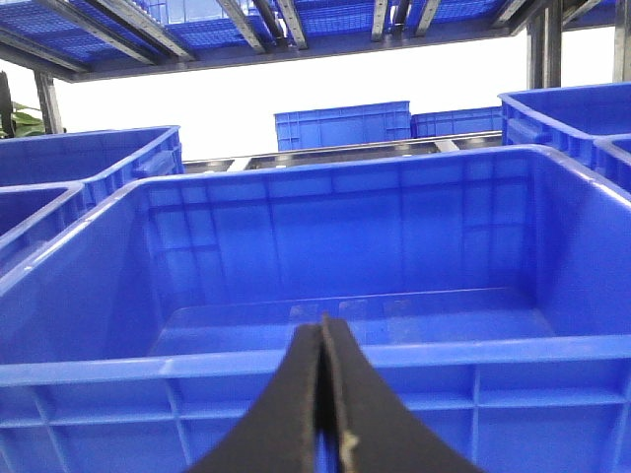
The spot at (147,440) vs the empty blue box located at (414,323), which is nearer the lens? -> spot at (147,440)
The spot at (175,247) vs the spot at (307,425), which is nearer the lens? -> spot at (307,425)
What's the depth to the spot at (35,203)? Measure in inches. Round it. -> 21
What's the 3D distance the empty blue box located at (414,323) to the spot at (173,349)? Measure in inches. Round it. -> 10
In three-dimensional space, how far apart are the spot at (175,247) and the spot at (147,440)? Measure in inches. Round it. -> 13
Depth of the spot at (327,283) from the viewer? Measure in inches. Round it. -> 22
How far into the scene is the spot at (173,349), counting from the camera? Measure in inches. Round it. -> 20
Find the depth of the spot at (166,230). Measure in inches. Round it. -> 21
